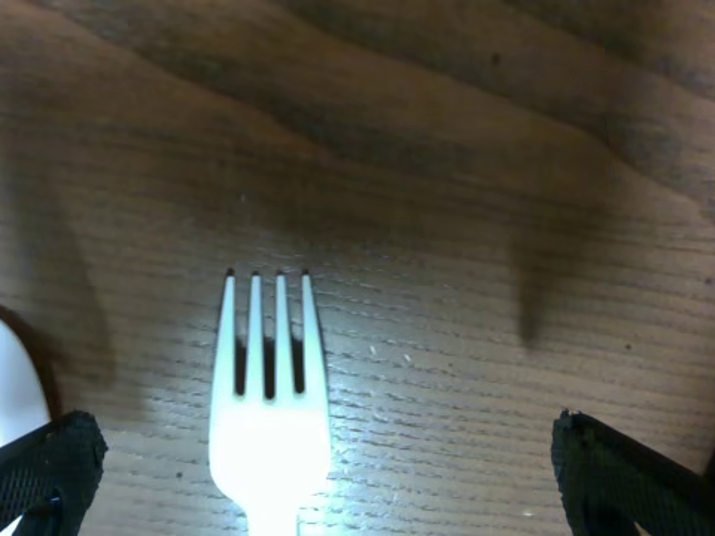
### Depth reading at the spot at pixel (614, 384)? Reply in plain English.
Its depth is about 12.2 centimetres.

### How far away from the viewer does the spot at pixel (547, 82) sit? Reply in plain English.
It's about 9.7 centimetres away.

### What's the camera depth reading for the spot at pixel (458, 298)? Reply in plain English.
Maybe 10.8 centimetres.

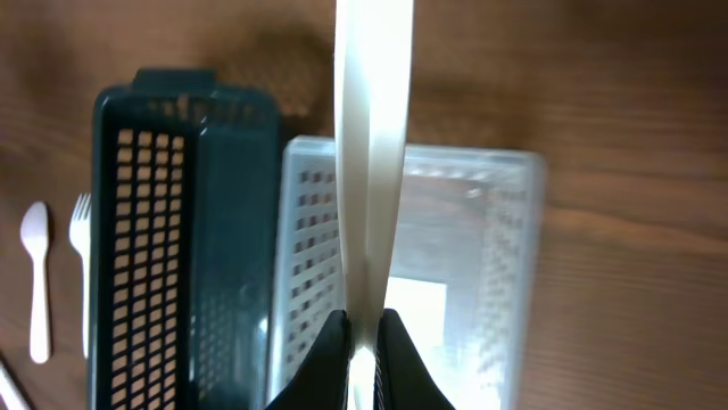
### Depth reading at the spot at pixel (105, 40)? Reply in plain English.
Its depth is about 32.4 centimetres.

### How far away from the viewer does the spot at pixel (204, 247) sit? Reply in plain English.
It's about 30.7 centimetres away.

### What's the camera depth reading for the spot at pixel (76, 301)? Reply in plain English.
Maybe 35.1 centimetres.

